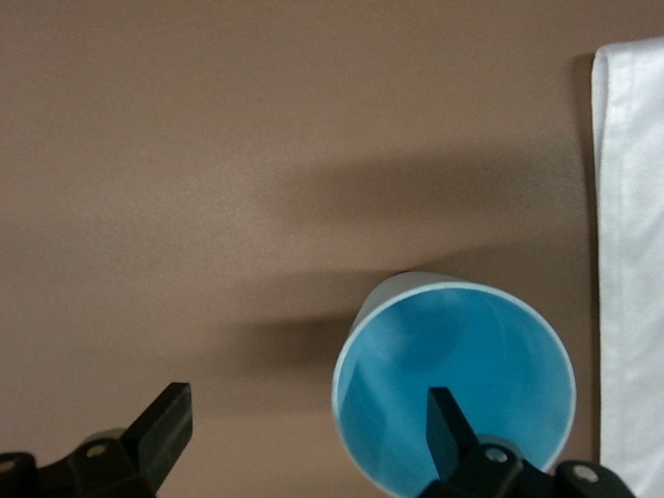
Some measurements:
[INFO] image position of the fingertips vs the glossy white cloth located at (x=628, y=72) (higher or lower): Lower
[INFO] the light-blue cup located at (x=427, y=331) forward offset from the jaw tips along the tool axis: 0.044 m
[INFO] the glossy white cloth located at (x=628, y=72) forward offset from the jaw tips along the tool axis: 0.035 m
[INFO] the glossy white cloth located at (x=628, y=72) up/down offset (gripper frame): 0.144 m up
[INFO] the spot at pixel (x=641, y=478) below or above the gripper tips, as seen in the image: Below
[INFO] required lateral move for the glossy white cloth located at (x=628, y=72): Right
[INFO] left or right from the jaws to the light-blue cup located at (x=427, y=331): Right
